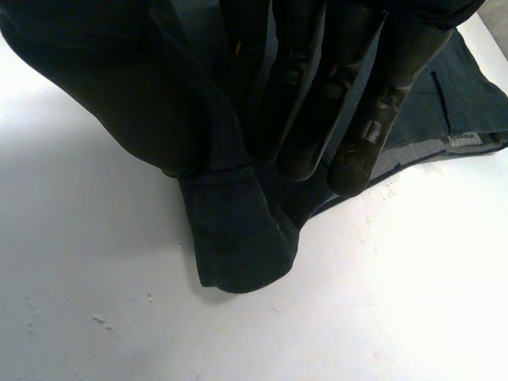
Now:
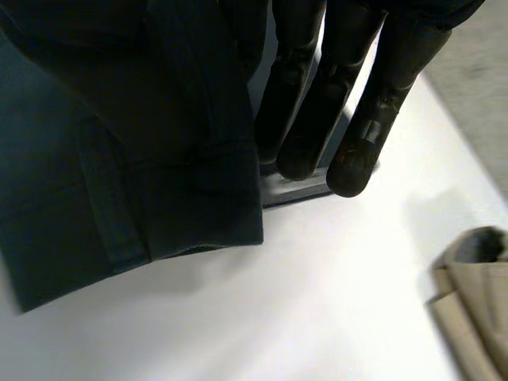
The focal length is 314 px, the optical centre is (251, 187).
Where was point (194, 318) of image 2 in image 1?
[364, 322]
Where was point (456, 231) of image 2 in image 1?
out of view
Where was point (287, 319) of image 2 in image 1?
[443, 333]
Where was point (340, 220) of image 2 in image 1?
[472, 227]
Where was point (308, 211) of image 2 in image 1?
[445, 214]
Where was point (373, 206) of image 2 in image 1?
[499, 215]
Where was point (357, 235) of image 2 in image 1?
[490, 245]
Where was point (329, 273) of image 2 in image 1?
[471, 285]
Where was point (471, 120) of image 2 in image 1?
out of view
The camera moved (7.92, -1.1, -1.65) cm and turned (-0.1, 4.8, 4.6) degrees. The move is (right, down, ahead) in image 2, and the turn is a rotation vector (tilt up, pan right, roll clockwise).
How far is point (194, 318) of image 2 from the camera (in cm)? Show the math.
Same point in image 1: (364, 322)
Lens distortion: small
Corrected for the turn = (364, 322) rotated by (0.1, -4.8, -4.6) degrees = (345, 309)
Shift in x = 345 - 194 = 151 px
Pixels from centre = 345 - 251 = 94 px
Depth = (focal length * move right - pixels from centre * move ahead) / shift = (314 * 7.92 - 94 * (-1.65)) / 151 = (2486.88 - (-155.1)) / 151 = 2641.98 / 151 = 17.5 cm
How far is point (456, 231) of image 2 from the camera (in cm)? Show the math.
Same point in image 1: out of view, so can't triangulate
Estimated depth: about 40.4 cm
